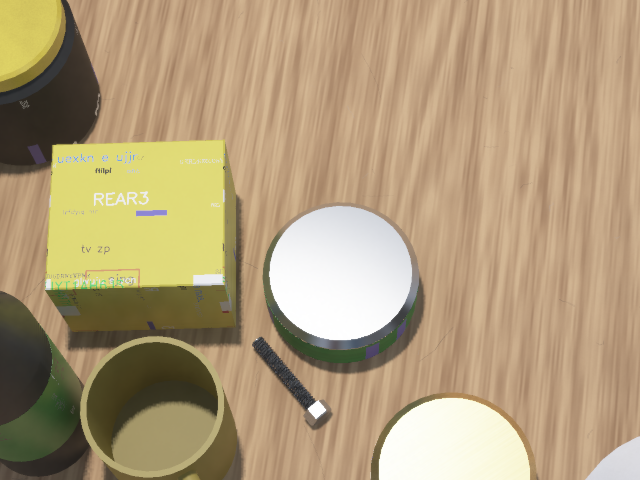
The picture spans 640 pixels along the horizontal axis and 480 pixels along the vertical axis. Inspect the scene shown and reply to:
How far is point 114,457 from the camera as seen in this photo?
71.4 centimetres

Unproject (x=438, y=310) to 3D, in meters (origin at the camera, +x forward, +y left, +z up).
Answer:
(0.744, -0.066, -0.040)

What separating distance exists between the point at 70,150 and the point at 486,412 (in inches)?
10.17

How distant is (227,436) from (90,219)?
133 mm

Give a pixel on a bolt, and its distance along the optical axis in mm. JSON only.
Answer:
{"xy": [293, 384], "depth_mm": 720}

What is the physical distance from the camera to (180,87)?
79.9 cm

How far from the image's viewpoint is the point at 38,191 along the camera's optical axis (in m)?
0.776

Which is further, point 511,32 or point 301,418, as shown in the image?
point 511,32

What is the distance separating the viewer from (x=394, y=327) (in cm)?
70.8

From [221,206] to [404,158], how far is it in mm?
137

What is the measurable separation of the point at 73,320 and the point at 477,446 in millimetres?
228

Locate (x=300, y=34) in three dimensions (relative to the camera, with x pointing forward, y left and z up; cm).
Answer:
(81.0, 1.2, 12.5)

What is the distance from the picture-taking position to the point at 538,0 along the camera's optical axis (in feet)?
2.674

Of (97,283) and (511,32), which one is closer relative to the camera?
(97,283)

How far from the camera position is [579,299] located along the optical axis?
2.444 feet

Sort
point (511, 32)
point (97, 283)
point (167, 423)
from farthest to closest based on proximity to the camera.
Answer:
point (511, 32)
point (167, 423)
point (97, 283)

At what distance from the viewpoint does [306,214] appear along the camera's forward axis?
72.9 cm

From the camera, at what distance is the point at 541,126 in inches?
30.87
